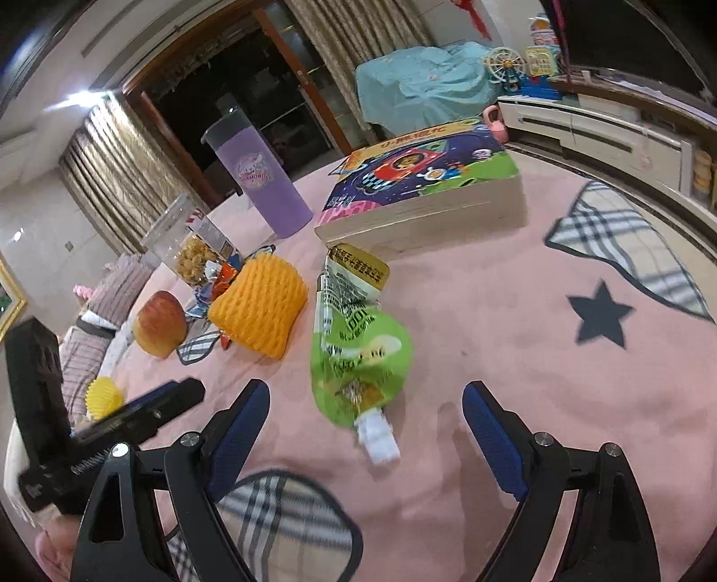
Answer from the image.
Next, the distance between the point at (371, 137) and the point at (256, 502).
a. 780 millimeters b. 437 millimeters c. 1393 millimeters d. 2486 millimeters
d. 2486 millimeters
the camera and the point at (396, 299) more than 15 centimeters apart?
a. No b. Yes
b. Yes
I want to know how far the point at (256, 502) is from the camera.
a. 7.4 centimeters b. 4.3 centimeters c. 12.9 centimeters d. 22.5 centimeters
c. 12.9 centimeters
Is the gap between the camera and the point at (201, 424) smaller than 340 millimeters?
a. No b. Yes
b. Yes
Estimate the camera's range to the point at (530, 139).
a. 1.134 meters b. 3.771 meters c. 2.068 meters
a. 1.134 meters
